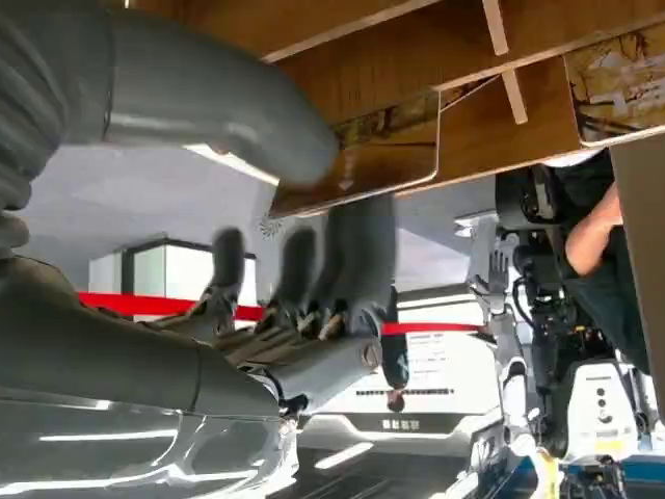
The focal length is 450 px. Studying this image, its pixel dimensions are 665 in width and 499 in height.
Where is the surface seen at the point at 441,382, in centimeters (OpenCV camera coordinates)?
(159.3, 194.7, 656.2)

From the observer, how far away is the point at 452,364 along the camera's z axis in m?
6.539

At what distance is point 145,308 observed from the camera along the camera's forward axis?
1.082 meters

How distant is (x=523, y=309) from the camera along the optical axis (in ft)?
6.107

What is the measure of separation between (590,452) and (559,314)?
527 mm

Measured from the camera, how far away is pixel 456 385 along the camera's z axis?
647.8 centimetres

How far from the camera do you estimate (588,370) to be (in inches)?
67.87

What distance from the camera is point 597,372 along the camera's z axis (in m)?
1.719

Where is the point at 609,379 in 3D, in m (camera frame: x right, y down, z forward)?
(1.070, 0.505, 1.709)

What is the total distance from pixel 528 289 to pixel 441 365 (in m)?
5.019

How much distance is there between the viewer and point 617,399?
66.57 inches

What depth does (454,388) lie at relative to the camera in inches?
255.38

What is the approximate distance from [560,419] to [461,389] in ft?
16.382

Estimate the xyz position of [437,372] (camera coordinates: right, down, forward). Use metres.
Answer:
(1.555, 1.818, 6.596)

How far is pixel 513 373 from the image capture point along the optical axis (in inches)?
70.81

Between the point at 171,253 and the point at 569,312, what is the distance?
270.3cm
